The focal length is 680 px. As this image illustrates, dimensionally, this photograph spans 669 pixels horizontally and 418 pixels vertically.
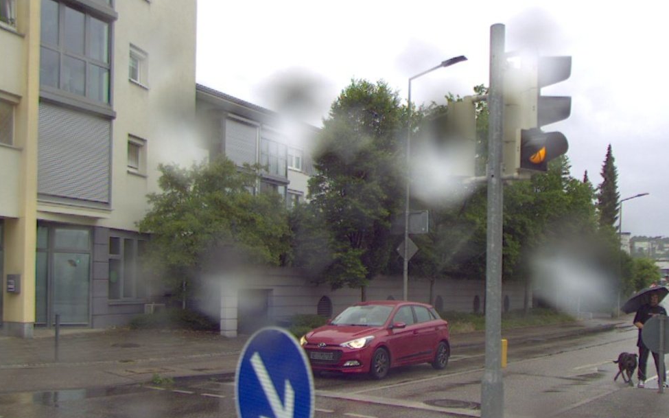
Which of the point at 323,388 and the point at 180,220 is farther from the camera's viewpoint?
the point at 180,220

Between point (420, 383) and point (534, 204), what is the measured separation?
24091mm

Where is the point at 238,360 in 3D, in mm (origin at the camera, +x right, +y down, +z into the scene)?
(-456, 690, 3153)

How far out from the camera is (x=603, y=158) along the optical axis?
7203 cm

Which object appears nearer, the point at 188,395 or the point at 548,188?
the point at 188,395

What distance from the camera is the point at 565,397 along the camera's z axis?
10324 mm

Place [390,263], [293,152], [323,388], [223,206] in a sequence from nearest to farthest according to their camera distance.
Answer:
1. [323,388]
2. [223,206]
3. [390,263]
4. [293,152]

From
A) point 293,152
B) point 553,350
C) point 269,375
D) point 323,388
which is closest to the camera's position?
point 269,375

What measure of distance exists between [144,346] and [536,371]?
897 cm

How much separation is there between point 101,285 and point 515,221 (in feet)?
60.8

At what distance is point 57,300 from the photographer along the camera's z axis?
1900 cm

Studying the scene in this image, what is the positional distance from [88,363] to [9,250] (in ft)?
18.6

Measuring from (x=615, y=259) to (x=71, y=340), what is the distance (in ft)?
143

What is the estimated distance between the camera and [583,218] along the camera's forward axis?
122 feet

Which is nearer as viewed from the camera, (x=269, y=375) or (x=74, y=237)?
(x=269, y=375)

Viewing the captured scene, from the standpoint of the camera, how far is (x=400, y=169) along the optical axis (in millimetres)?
21208

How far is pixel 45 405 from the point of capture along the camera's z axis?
60.5 ft

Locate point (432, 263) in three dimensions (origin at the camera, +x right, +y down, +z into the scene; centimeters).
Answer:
(404, 219, 2775)

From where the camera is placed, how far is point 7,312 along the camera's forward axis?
55.6 ft

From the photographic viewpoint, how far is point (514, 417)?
848 centimetres

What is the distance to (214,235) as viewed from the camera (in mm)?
19475

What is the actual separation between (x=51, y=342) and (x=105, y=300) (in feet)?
13.5

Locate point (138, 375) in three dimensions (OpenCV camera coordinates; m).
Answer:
(-3.50, 2.86, 11.83)
